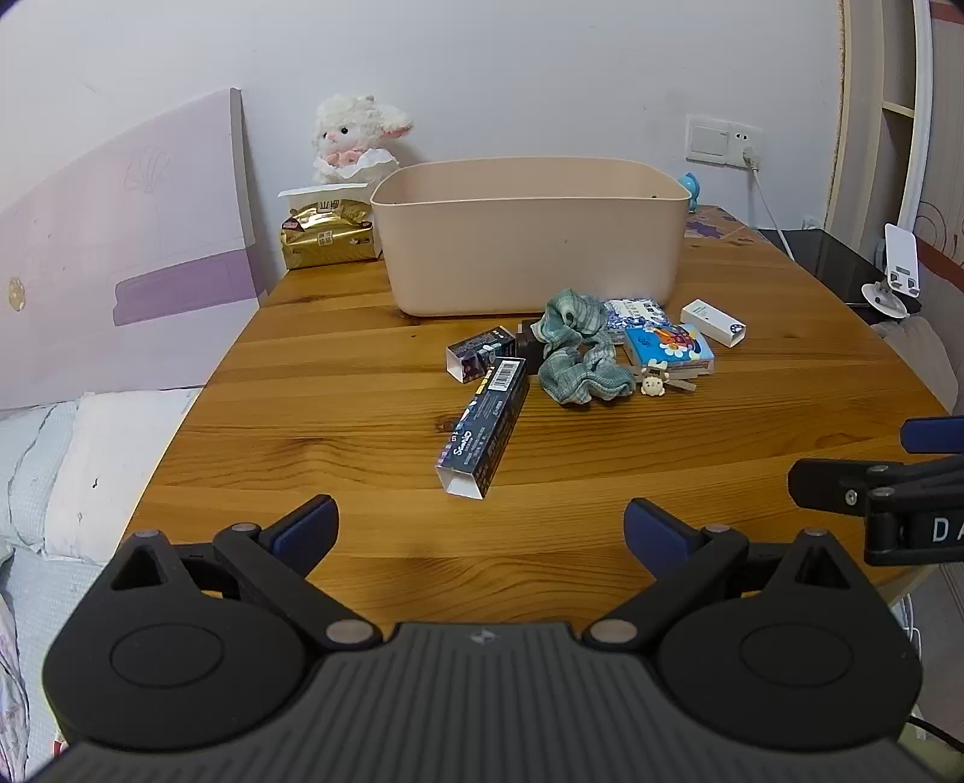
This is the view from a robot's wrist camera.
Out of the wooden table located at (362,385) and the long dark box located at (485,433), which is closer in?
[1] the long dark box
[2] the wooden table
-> [1] the long dark box
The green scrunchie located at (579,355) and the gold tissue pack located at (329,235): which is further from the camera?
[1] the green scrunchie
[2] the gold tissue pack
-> [2] the gold tissue pack
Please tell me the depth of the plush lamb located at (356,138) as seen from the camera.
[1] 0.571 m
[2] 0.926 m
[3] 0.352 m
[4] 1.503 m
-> [1] 0.571 m
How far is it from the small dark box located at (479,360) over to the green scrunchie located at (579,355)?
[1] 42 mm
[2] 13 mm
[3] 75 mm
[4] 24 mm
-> [3] 75 mm
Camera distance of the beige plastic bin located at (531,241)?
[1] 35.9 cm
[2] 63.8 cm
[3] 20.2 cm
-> [1] 35.9 cm
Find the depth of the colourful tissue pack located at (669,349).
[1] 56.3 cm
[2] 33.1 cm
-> [2] 33.1 cm
